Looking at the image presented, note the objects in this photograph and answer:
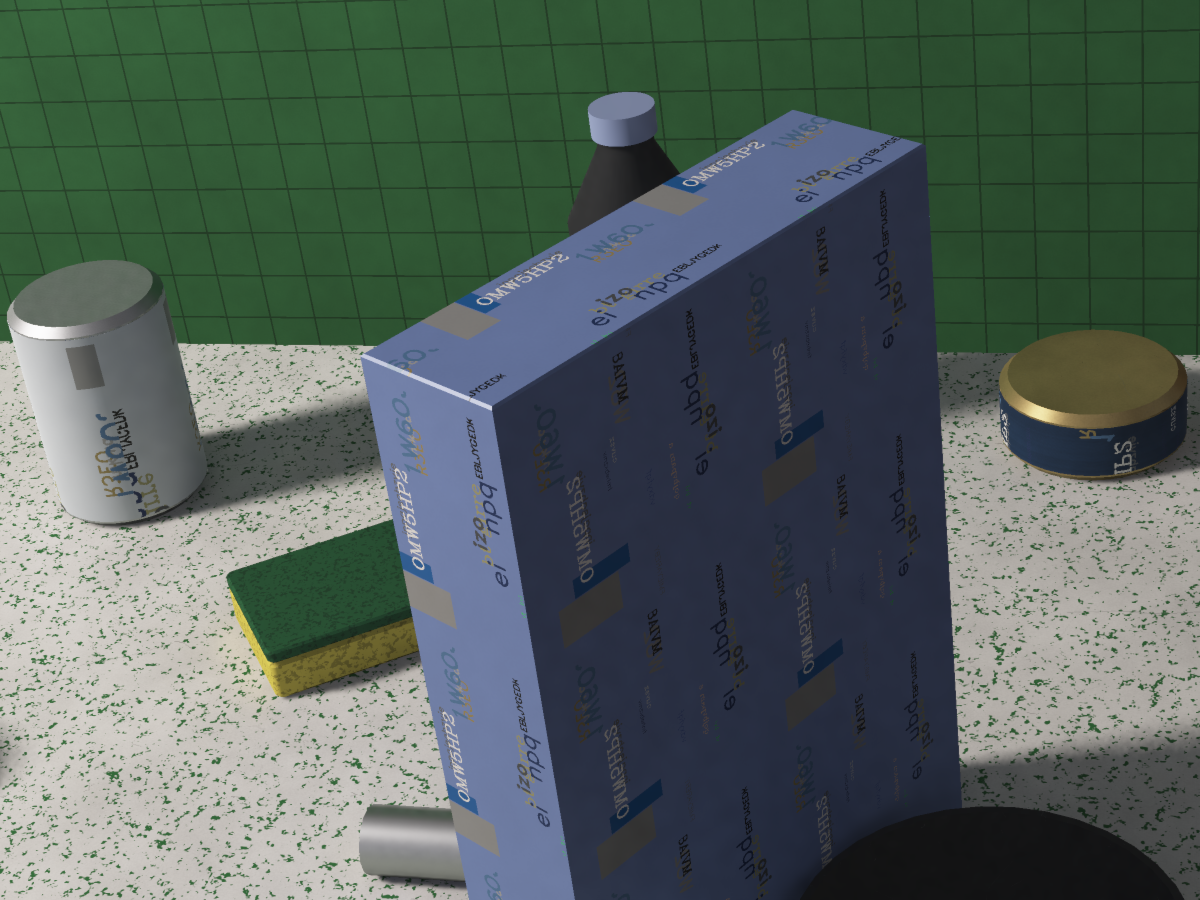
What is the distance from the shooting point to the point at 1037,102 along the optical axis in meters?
1.436

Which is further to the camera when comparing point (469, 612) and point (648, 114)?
point (648, 114)

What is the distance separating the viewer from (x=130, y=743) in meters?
1.004

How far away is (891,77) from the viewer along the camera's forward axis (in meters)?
1.449

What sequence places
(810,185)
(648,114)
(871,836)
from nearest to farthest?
(810,185), (871,836), (648,114)

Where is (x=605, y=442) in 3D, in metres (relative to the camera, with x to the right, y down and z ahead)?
(0.002, -0.002, 0.678)

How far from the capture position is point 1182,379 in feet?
3.562

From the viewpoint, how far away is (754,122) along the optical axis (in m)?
1.487

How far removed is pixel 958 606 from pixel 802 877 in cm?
22.5

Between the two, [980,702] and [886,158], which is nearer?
[886,158]

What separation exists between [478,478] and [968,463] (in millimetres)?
493

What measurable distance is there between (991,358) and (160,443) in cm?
40.9

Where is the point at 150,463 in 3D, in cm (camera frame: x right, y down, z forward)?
(-21.4, 0.6, 113.7)

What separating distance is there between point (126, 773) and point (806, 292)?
41.0 cm

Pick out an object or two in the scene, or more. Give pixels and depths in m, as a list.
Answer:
- can (1093, 404): 1.073 m
- sponge (326, 609): 1.026 m

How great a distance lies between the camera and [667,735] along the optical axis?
0.741 m

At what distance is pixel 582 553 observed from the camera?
0.685 m

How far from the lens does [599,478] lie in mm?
681
